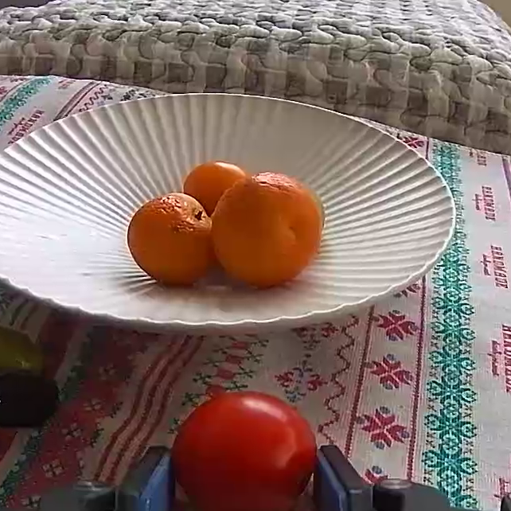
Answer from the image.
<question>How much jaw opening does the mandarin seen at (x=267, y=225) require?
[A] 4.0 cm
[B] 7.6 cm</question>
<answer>A</answer>
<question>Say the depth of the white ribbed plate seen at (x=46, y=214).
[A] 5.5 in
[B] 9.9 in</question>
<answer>B</answer>
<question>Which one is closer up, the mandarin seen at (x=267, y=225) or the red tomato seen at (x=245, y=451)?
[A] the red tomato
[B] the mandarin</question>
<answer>A</answer>
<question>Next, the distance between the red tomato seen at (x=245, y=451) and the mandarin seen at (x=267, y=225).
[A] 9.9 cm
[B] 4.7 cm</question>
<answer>A</answer>
